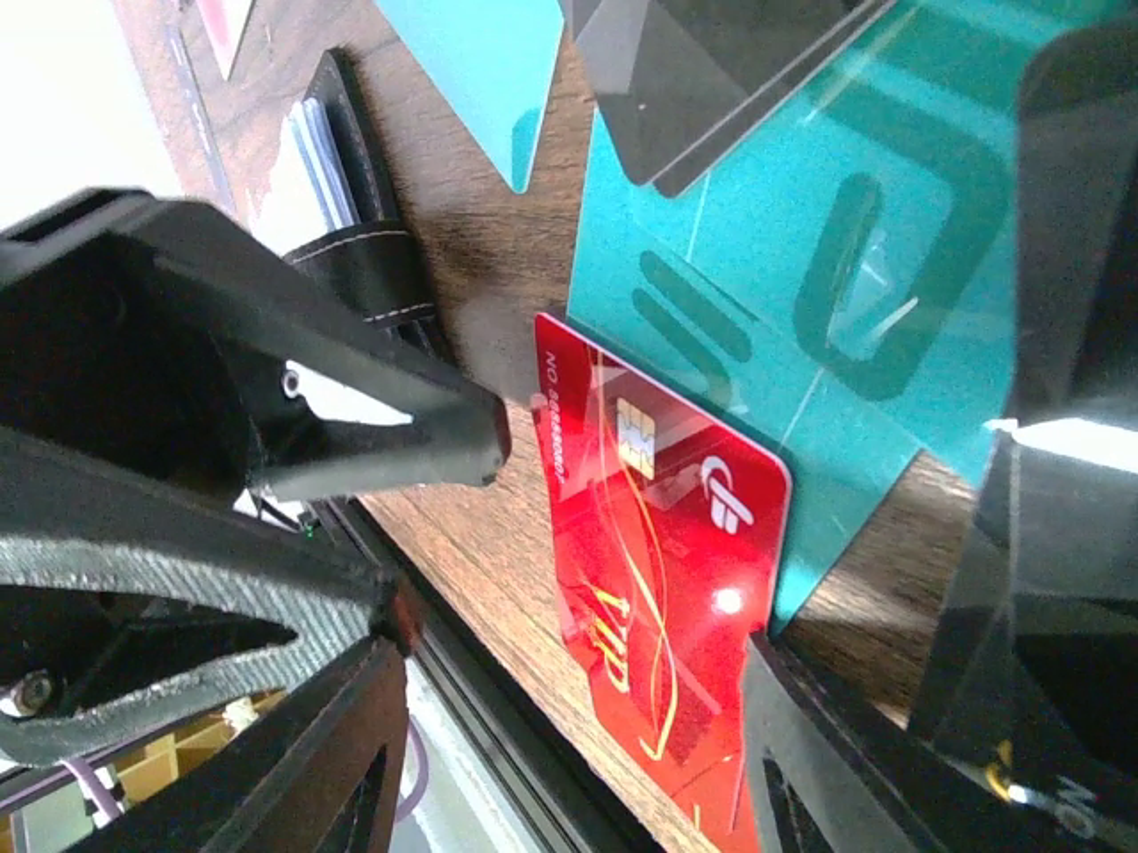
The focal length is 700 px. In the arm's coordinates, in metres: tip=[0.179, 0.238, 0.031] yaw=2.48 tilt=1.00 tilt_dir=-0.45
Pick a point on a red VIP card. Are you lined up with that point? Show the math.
Red VIP card: pixel (669, 502)
Spot straight below the gripper: (695, 609)
Error right in the picture ≈ -0.008 m
Error up in the picture ≈ 0.017 m
Picture right, in the arm's axes = (cos(yaw), sin(yaw)) = (cos(2.48), sin(2.48)) = (-0.789, 0.614)
Picture up, in the arm's axes = (-sin(yaw), cos(yaw)) = (-0.614, -0.789)
Move = error right × picture right + error up × picture up = -0.008 × (-0.789, 0.614) + 0.017 × (-0.614, -0.789) = (-0.004, -0.018) m
New position = tip + move = (0.179, 0.238) + (-0.004, -0.018) = (0.175, 0.220) m
Distance to move = √((-0.004)² + (-0.018)²) = 0.018 m
Lined up (within 0.02 m)? 0.018 < 0.02, so yes
